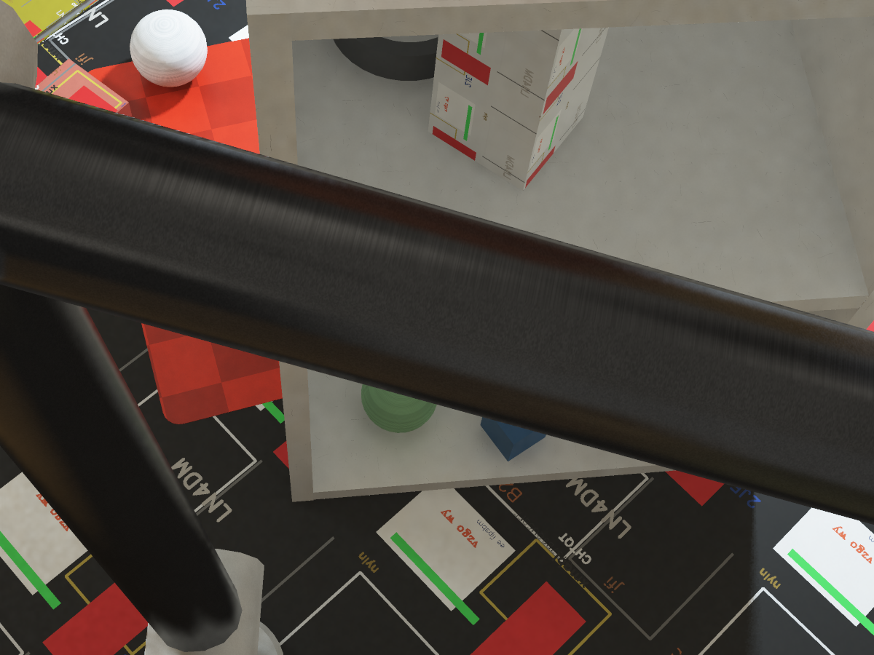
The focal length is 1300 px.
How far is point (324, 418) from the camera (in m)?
0.976
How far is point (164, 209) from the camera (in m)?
0.302
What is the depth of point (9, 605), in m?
0.915
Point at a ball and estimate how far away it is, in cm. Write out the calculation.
Location: (168, 48)
Opposite edges: (140, 20), (196, 75)
Span in the image = sqrt((196 - 140)**2 + (75 - 20)**2) = 78 px
Real span ~ 6.3 cm
Distance = focal length * real span / span in the image = 1300 * 6.3 / 78 = 105.0 cm
